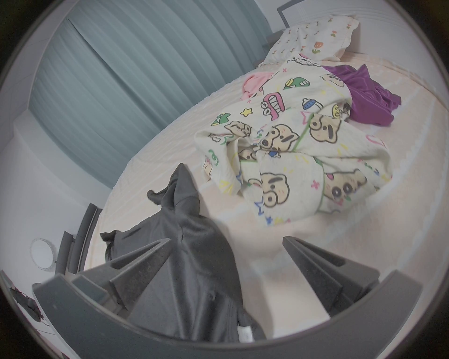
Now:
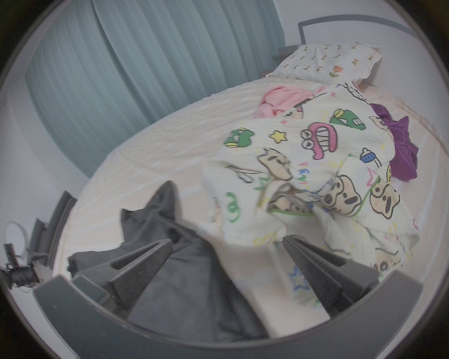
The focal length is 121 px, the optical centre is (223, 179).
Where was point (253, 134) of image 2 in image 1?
[229, 114]
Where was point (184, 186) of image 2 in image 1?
[191, 165]
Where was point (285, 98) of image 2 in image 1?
[256, 84]
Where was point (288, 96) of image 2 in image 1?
[258, 81]
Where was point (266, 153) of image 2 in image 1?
[230, 123]
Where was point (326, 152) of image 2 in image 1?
[280, 113]
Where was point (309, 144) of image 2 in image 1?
[267, 111]
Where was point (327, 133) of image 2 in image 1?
[275, 98]
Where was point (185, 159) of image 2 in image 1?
[191, 147]
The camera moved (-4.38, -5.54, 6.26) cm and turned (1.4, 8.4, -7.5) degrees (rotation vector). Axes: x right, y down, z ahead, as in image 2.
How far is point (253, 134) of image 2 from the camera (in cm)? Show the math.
Match in image 1: (229, 114)
Lens distortion: too large to triangulate
Depth ≈ 15.5 cm
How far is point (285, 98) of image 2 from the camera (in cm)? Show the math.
Match in image 1: (256, 84)
Lens distortion: too large to triangulate
Depth ≈ 17.3 cm
